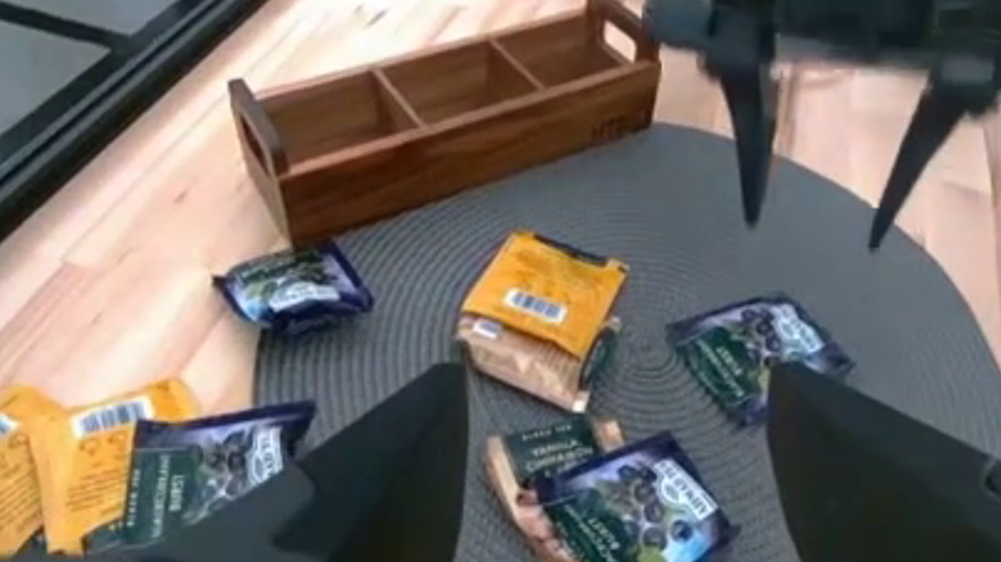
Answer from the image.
Moving the dark tea packet at pixel (x=291, y=290) the least distance sideways to touch a side border, which border, right or left, would it touch? left
Would the dark tea packet at pixel (x=291, y=290) be cut away before the middle if you cropped the photo bit by bit from its left side? yes
